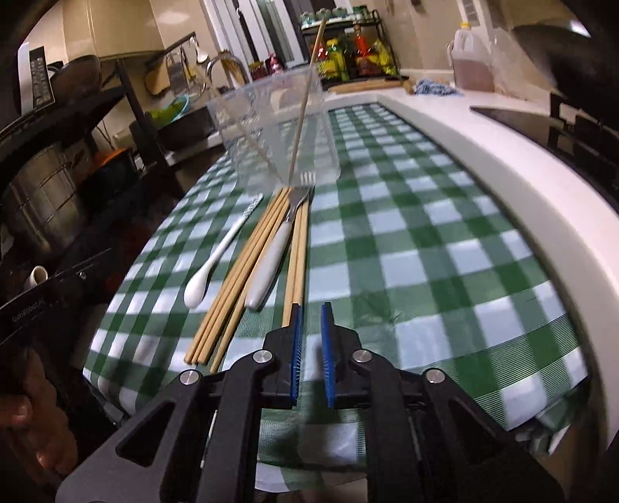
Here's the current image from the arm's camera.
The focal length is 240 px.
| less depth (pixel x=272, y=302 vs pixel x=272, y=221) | Pixel x=272, y=302 |
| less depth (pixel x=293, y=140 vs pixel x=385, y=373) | Pixel x=385, y=373 |
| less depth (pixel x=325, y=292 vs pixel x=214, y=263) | Pixel x=325, y=292 |
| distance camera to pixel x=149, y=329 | 19.0 centimeters |
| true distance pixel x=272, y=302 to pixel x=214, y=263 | 9.0 centimeters |
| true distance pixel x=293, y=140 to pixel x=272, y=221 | 10.9 centimeters |
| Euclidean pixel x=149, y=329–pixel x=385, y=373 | 22.5 centimeters |
